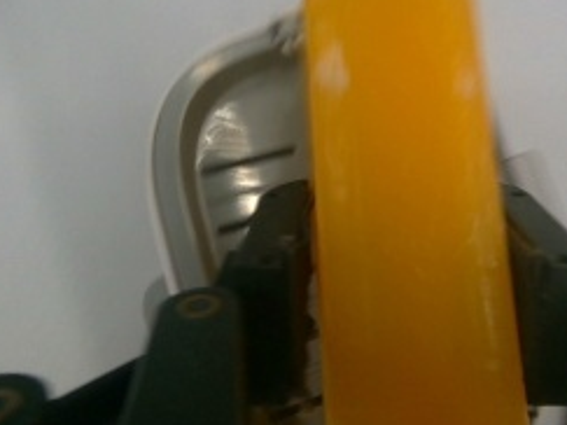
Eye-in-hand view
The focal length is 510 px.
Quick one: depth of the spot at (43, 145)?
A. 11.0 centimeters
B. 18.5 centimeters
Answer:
B
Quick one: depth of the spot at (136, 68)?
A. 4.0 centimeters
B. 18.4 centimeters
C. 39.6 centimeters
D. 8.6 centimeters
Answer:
B
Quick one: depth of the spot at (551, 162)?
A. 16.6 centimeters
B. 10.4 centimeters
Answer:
A
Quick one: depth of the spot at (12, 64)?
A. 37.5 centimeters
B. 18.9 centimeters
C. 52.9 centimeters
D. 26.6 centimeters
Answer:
B
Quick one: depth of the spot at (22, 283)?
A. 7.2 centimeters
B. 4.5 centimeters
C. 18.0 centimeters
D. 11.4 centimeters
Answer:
C
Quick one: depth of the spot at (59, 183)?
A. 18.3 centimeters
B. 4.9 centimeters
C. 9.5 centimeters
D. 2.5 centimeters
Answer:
A
